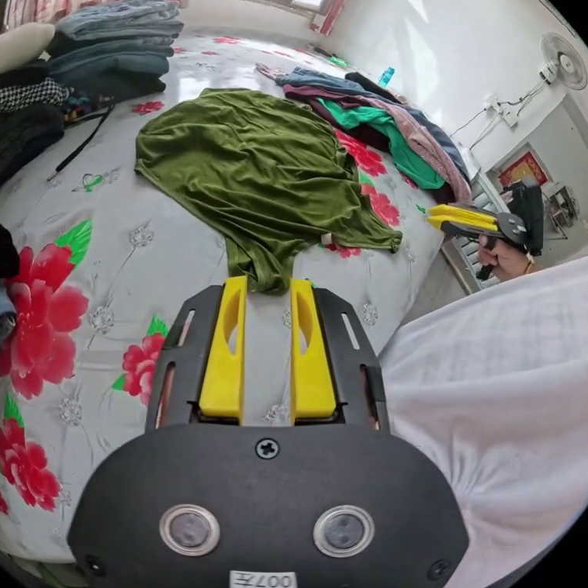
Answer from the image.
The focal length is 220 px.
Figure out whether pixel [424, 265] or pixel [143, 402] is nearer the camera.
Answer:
pixel [143, 402]
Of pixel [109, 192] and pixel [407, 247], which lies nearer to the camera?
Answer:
pixel [109, 192]
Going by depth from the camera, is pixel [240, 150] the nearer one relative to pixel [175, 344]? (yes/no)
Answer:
No.
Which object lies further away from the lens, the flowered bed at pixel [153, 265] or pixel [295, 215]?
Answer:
pixel [295, 215]
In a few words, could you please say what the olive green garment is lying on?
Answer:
On the floral sheet
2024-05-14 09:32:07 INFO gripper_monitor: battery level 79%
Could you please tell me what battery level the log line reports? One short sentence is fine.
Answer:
The log line reports a battery level of 79%.
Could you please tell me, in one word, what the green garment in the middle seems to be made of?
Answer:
Fabric
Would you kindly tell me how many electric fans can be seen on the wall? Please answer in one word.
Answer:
One
